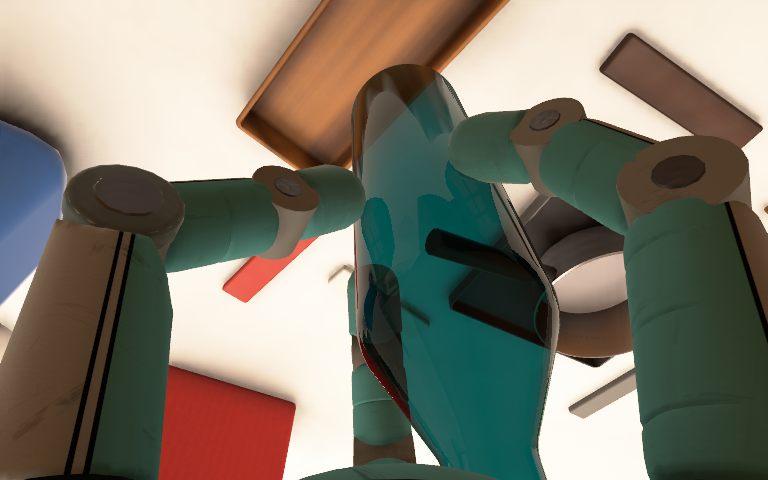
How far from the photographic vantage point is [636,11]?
31.8 centimetres

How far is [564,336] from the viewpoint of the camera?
474 mm

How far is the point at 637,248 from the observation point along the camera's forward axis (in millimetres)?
83

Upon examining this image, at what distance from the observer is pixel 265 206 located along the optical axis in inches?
4.49

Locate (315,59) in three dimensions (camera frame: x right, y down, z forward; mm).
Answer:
(-52, -137, 338)

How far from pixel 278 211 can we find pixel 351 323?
7.5cm

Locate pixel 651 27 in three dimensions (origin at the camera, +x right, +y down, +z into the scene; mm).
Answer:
(196, -156, 325)

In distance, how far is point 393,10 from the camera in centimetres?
31.6

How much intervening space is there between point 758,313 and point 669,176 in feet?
0.10

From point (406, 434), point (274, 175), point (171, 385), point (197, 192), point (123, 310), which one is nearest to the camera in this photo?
point (123, 310)

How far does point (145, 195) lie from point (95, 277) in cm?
2.4

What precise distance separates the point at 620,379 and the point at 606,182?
0.58 m

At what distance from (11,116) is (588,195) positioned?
0.46 m

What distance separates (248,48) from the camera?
337mm

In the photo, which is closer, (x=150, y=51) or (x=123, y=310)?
(x=123, y=310)

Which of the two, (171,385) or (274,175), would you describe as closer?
(274,175)

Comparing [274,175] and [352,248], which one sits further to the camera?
[352,248]

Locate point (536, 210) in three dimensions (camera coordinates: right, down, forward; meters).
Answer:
(0.139, -0.027, 0.403)

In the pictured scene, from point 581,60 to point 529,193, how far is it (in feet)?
0.39

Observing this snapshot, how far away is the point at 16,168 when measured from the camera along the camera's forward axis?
13.06 inches

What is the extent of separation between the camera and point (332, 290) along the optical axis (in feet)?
1.62

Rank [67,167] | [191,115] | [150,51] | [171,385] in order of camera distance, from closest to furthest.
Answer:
[150,51], [191,115], [67,167], [171,385]

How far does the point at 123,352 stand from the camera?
68 millimetres
